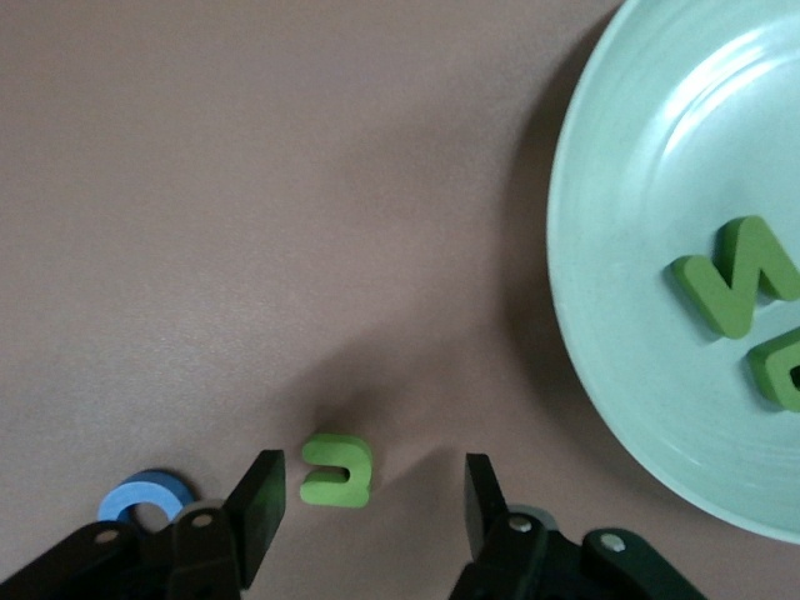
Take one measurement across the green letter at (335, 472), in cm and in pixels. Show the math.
True size ≈ 2.5 cm
Edge pixels: (333, 505), (339, 434)
Apparent size = √((339 − 333)² + (505 − 434)²) = 71 px
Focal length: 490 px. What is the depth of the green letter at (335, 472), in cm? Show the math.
Depth = focal length × true size / apparent size = 490 × 2.5 / 71 = 17.3 cm
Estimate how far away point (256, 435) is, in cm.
17.4
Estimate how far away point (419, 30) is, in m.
0.158
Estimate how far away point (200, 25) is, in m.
0.158
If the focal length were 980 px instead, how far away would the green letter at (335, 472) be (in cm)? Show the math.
Depth = focal length × true size / apparent size = 980 × 2.5 / 71 = 34.5 cm
